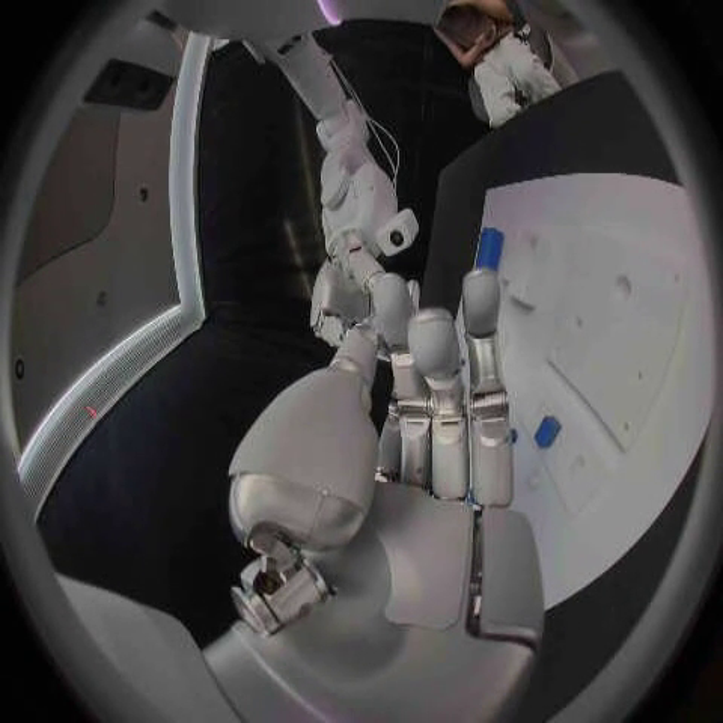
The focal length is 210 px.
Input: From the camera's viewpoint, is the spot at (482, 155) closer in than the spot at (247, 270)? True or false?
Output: true
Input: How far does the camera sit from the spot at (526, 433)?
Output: 180 mm
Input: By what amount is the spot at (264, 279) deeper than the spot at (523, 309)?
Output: 1118 mm
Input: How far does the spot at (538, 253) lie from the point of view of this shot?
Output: 162 mm
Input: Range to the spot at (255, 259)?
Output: 1238 mm
